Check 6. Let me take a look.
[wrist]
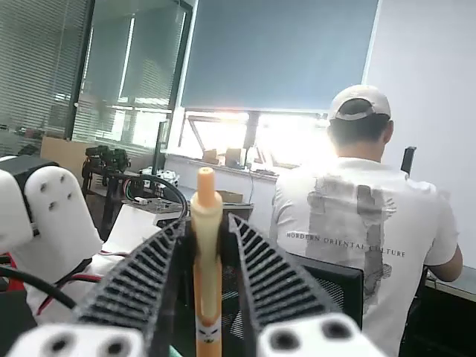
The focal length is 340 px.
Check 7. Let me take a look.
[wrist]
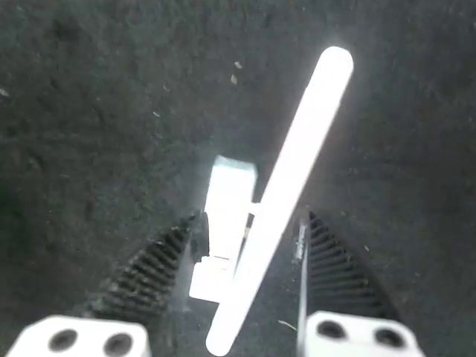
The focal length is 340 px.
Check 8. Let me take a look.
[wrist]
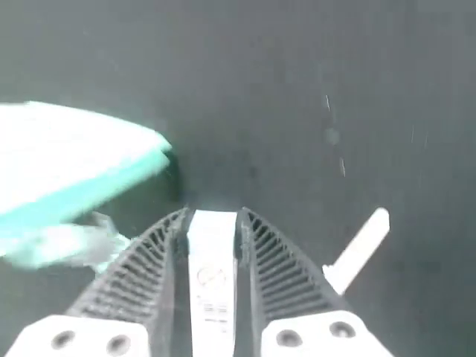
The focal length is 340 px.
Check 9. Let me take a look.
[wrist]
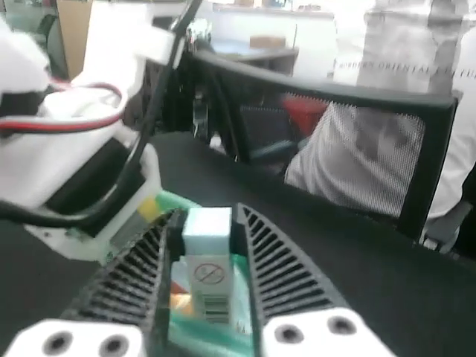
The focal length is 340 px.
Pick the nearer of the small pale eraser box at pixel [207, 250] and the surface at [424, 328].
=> small pale eraser box at pixel [207, 250]
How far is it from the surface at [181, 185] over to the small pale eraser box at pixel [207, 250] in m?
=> 0.40
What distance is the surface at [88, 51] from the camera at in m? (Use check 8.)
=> 0.33
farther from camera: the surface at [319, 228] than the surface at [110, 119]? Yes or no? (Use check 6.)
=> No.
